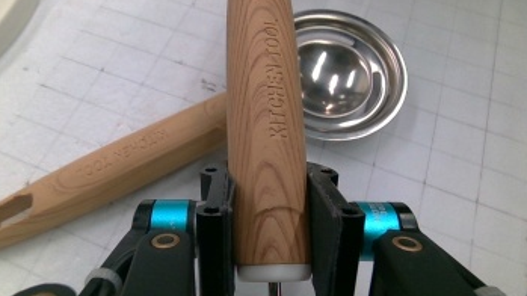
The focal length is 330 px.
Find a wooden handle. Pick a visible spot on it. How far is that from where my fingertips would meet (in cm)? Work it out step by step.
Where the fingertips would meet: at (262, 195), depth ≈ 11.4 cm
Wooden handle: at (150, 153), depth ≈ 13.3 cm
Forward = object depth − fingertip depth = 13.3 − 11.4 = 1.9 cm
Right of the fingertips ≈ -4.4 cm
Down from the fingertips ≈ -1.6 cm
Distance = √(forward² + right² + down²) = √(1.9² + (-4.4)² + (-1.6)²) = 5.1 cm
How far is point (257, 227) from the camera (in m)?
0.073
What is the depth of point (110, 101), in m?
0.162
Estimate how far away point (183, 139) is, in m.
0.135
